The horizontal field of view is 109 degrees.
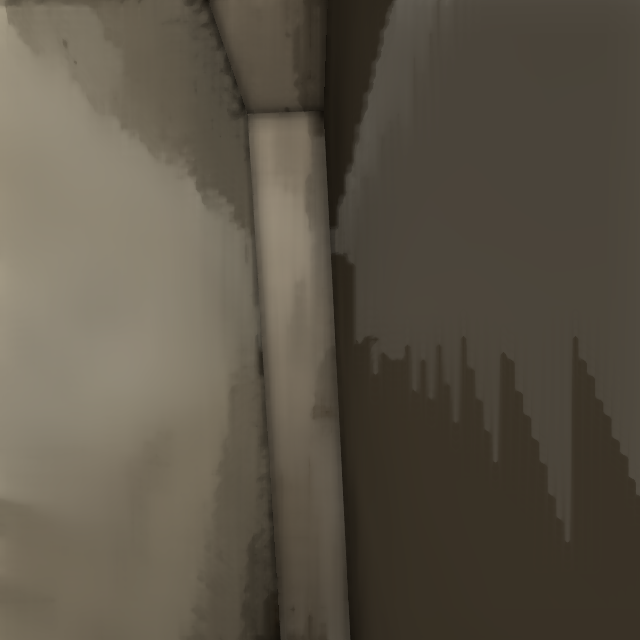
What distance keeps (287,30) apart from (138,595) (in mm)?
721

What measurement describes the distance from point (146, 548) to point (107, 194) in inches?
10.10

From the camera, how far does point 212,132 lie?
328 mm

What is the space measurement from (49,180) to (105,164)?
46 millimetres

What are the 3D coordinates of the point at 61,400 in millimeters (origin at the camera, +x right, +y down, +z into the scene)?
(-136, 42, 119)

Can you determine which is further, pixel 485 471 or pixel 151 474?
pixel 151 474

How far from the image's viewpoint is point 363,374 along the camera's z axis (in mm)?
224

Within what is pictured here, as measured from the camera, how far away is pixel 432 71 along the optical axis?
77mm

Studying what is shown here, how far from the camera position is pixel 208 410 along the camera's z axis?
27.3 cm

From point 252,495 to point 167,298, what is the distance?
406mm

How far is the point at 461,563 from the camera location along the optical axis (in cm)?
7.5

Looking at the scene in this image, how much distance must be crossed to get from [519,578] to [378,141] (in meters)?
0.190

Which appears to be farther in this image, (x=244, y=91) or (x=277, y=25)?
(x=244, y=91)

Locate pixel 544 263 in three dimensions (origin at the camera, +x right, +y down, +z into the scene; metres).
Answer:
(0.043, -0.011, 0.043)

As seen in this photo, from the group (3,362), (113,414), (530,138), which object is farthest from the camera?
(113,414)

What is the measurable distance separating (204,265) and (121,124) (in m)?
0.139

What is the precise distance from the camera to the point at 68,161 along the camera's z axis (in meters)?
0.129

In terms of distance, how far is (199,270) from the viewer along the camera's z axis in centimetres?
27.0

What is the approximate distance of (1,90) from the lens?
10.2 cm

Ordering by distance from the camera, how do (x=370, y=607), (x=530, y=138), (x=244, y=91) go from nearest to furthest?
(x=530, y=138) → (x=370, y=607) → (x=244, y=91)

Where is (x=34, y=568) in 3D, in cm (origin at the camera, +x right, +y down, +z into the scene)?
(-13.2, 11.5, 10.4)

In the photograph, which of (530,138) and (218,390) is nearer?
(530,138)

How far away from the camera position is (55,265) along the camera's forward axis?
119mm
